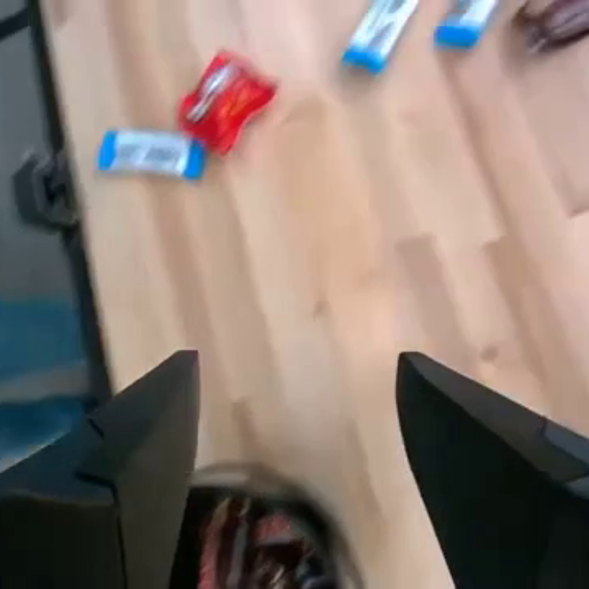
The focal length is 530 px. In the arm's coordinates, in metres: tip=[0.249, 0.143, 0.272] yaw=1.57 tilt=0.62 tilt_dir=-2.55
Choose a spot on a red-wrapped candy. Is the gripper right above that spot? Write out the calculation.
Red-wrapped candy: pixel (233, 92)
Going straight down, the gripper lands at: (425, 372)
Error right in the picture ≈ -0.134 m
Error up in the picture ≈ 0.219 m
Picture right, in the arm's axes = (cos(yaw), sin(yaw)) = (cos(1.57), sin(1.57)) = (0.001, 1.000)
Picture up, in the arm's axes = (-sin(yaw), cos(yaw)) = (-1.000, 0.001)
Move = error right × picture right + error up × picture up = -0.134 × (0.001, 1.000) + 0.219 × (-1.000, 0.001) = (-0.219, -0.134) m
Goal = tip + move = (0.249, 0.143) + (-0.219, -0.134) = (0.030, 0.009) m
Length of the move = √((-0.219)² + (-0.134)²) = 0.257 m
Lined up (within 0.02 m)? 0.257 ≥ 0.02, so no
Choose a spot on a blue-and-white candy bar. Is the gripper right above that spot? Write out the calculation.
Blue-and-white candy bar: pixel (152, 152)
Going straight down, the gripper lands at: (425, 372)
Error right in the picture ≈ -0.208 m
Error up in the picture ≈ 0.181 m
Picture right, in the arm's axes = (cos(yaw), sin(yaw)) = (cos(1.57), sin(1.57)) = (0.001, 1.000)
Picture up, in the arm's axes = (-sin(yaw), cos(yaw)) = (-1.000, 0.001)
Move = error right × picture right + error up × picture up = -0.208 × (0.001, 1.000) + 0.181 × (-1.000, 0.001) = (-0.181, -0.208) m
Goal = tip + move = (0.249, 0.143) + (-0.181, -0.208) = (0.068, -0.065) m
Length of the move = √((-0.181)² + (-0.208)²) = 0.276 m
Lined up (within 0.02 m)? 0.276 ≥ 0.02, so no
